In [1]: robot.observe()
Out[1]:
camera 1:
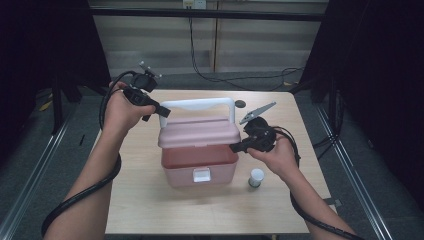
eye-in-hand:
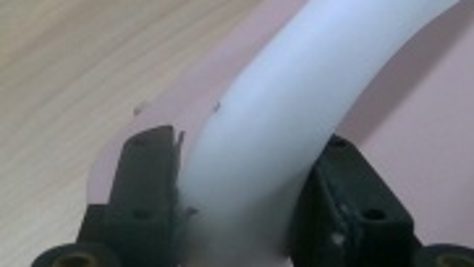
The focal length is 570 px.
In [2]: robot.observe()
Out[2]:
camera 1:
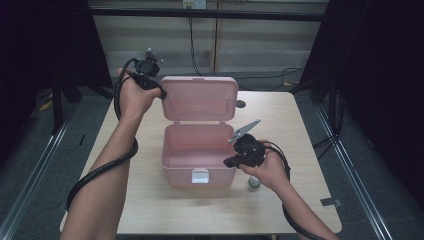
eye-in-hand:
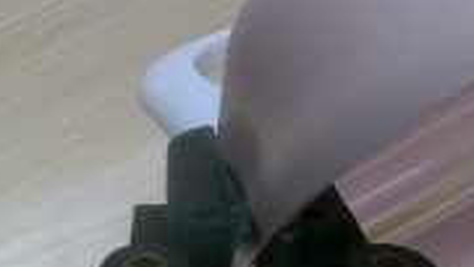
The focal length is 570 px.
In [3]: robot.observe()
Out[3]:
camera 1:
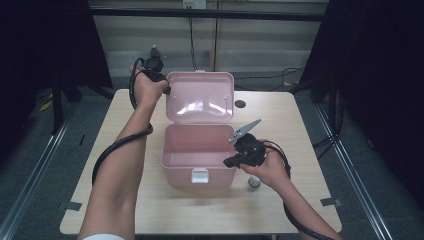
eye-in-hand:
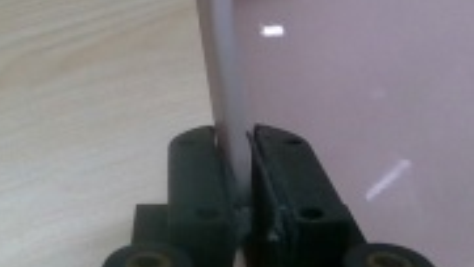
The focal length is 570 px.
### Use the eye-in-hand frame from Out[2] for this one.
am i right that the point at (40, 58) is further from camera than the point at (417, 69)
Yes.

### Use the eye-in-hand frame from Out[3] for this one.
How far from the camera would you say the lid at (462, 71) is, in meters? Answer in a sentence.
Seen from the camera, the lid at (462, 71) lies at a depth of 0.198m.

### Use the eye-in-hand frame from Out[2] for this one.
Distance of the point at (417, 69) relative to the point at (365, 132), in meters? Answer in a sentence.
The actual distance between the point at (365, 132) and the point at (417, 69) is close to 0.010m.

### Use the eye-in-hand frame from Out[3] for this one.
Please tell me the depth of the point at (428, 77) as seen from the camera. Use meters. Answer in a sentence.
The distance from the camera to the point at (428, 77) is 0.195m.

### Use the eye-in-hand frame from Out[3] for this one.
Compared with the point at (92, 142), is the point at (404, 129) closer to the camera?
Yes.

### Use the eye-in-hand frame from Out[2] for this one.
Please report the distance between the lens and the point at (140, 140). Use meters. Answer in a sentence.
The point at (140, 140) appears at a camera distance of 0.335m.

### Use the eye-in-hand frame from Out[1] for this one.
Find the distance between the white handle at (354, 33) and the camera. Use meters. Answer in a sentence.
From where the picture was taken, the white handle at (354, 33) is about 0.094m away.

